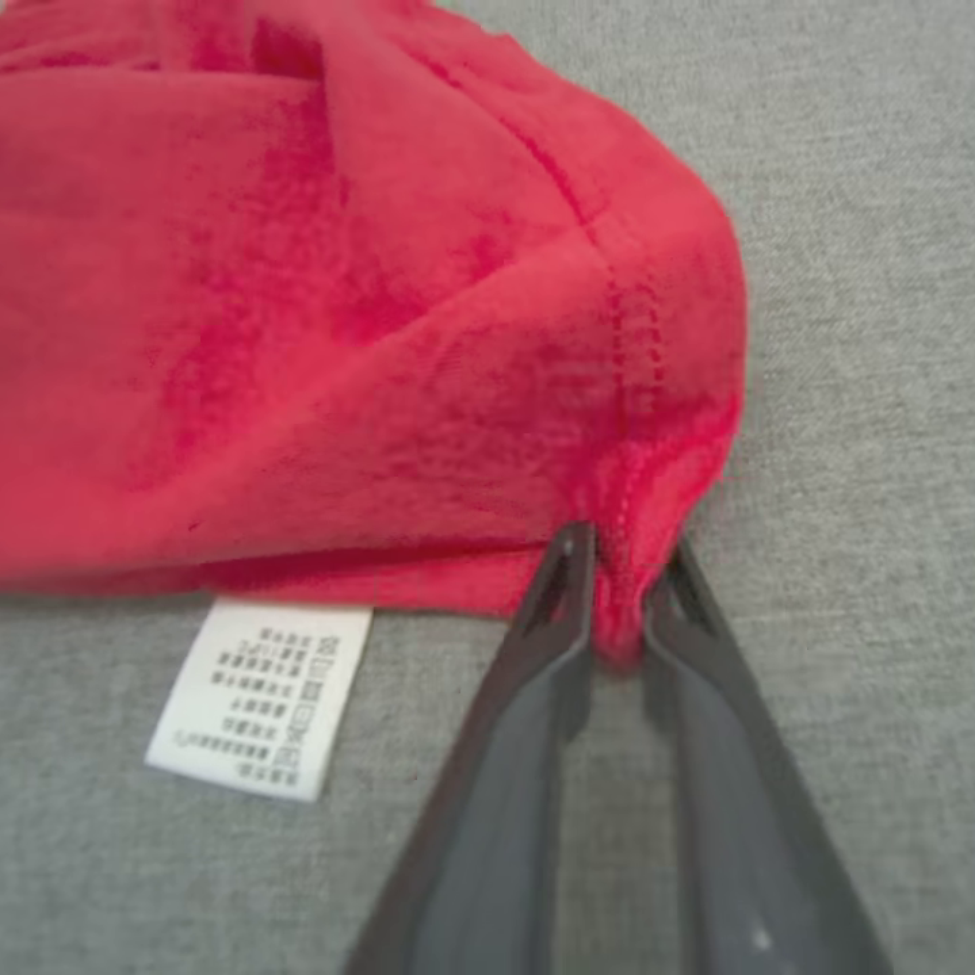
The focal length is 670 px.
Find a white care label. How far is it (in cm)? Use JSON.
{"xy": [249, 719], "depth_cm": 9.0}
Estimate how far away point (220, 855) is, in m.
0.084
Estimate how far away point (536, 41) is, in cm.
15.0
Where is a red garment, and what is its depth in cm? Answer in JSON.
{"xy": [239, 302], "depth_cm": 10.1}
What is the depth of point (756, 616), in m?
0.087
